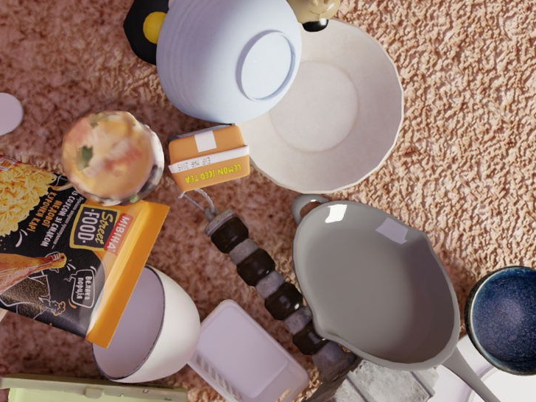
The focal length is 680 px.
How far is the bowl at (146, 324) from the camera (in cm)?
68.9
